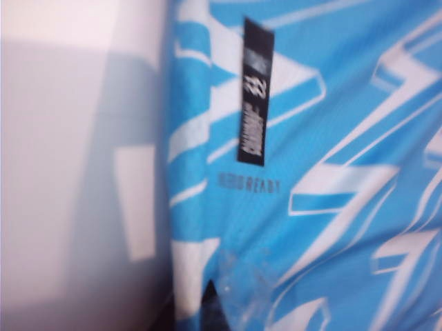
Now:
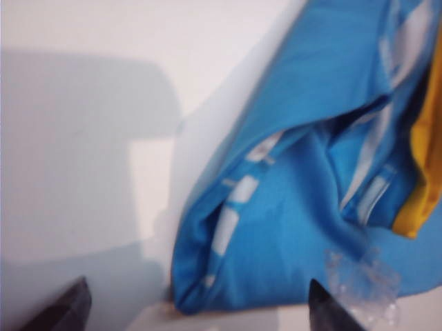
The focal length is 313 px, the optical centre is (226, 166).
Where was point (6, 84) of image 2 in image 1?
out of view
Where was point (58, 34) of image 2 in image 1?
out of view
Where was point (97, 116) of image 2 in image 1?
out of view
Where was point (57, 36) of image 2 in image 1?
out of view
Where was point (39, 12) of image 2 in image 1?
out of view
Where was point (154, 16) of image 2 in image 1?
out of view
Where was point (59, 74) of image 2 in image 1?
out of view
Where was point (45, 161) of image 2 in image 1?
out of view
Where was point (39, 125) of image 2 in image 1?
out of view
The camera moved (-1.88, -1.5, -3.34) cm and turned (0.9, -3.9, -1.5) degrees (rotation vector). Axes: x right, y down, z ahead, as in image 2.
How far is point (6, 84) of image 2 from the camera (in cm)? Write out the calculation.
Match in image 1: out of view, so can't triangulate
Estimated depth ~ 9.3 cm
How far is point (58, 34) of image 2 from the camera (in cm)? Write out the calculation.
Match in image 1: out of view, so can't triangulate
Estimated depth ~ 10.0 cm
